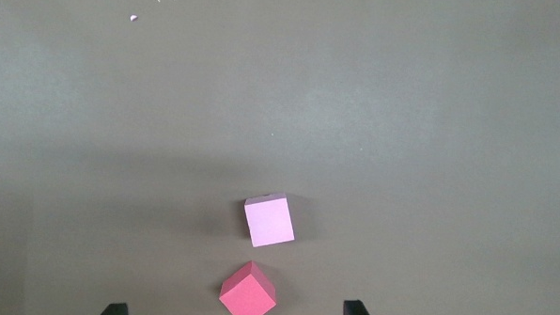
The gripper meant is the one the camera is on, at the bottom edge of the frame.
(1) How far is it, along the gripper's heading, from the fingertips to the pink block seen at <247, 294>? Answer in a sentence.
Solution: The pink block seen at <247, 294> lies ahead of the gripper tips, along the gripper axis, by 34 cm.
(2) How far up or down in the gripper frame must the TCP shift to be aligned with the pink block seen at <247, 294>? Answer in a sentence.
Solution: The gripper's vertical error to the pink block seen at <247, 294>, expressed in its own frame, is 15 cm down.
